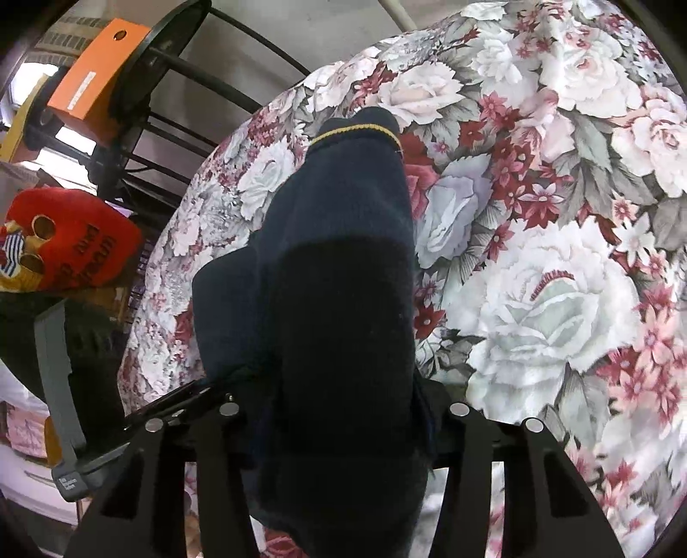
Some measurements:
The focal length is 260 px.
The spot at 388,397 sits 3 in from the camera.
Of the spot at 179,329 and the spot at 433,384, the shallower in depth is the spot at 433,384.
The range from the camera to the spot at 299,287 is 4 in.
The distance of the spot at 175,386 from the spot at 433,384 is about 15 in.
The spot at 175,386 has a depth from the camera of 13 in.
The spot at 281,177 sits 10 in from the camera.
